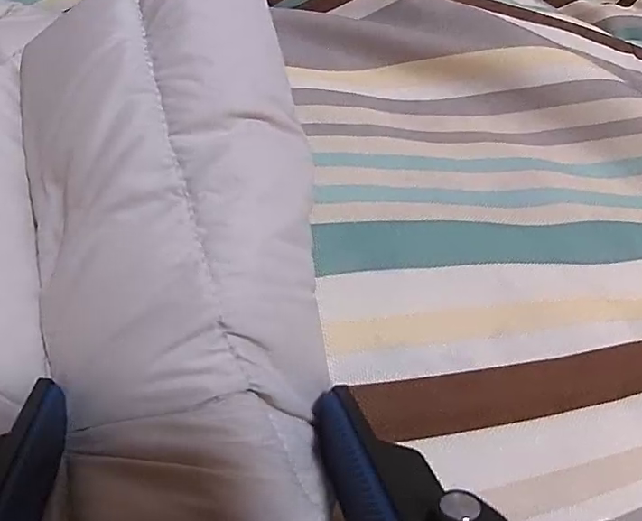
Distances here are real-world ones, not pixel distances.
need distance the spot at pixel (200, 430) to the spot at pixel (562, 36)
Answer: 27.0 cm
What is the depth value of the spot at pixel (162, 8)?
Answer: 12.6 cm
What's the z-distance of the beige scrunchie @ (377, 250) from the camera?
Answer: no beige scrunchie in this image
What's the range from the camera to the striped duvet @ (593, 218)?
Answer: 19.5 cm
